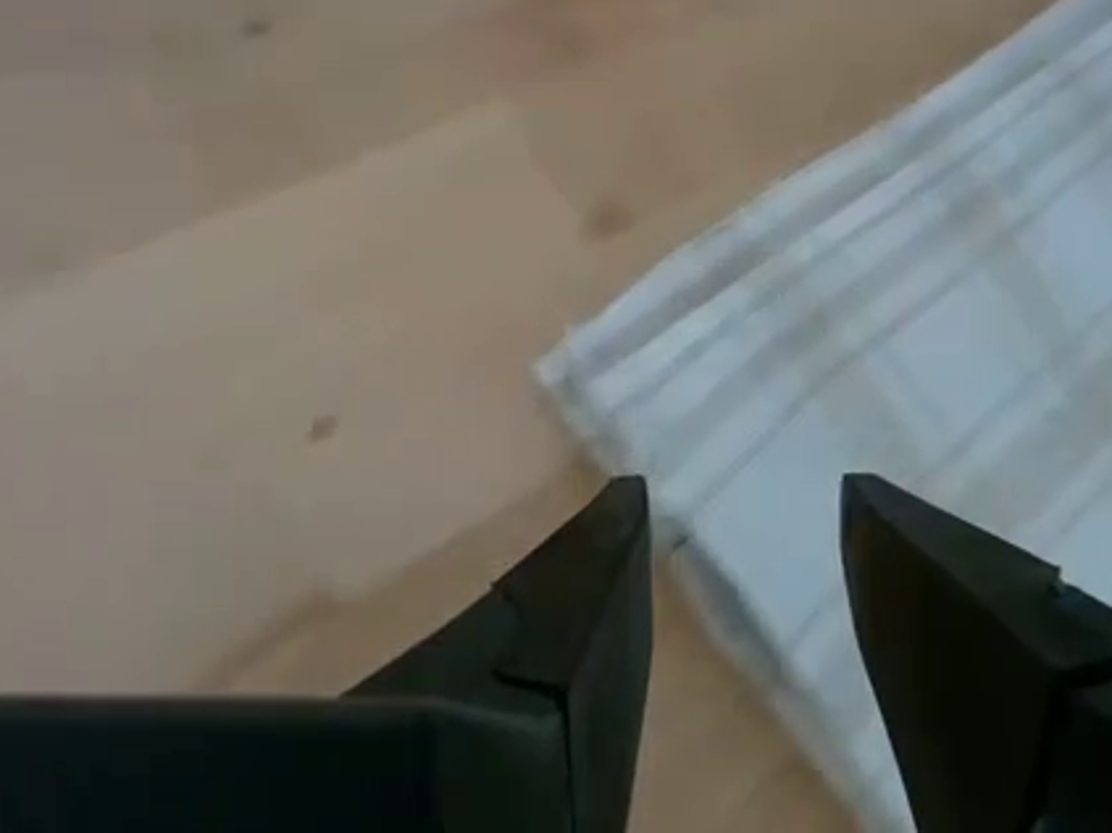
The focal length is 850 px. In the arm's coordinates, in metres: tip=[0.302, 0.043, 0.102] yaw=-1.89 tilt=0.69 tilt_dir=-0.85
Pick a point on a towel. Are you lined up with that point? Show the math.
Towel: at (1102, 308)
Going straight down, the gripper lands at: (529, 551)
Error right in the picture ~ 0.198 m
Error up in the picture ~ 0.084 m
Picture right, in the arm's axes = (cos(yaw), sin(yaw)) = (cos(-1.89), sin(-1.89)) = (-0.314, -0.949)
Picture up, in the arm's axes = (-sin(yaw), cos(yaw)) = (0.949, -0.314)
Move = error right * picture right + error up * picture up = 0.198 * (-0.314, -0.949) + 0.084 * (0.949, -0.314) = (0.018, -0.214) m
Goal = tip + move = (0.302, 0.043) + (0.018, -0.214) = (0.320, -0.171) m
Length of the move = sqrt(0.018**2 + (-0.214)**2) = 0.215 m
Lined up (within 0.02 m)? 0.215 >= 0.02, so no
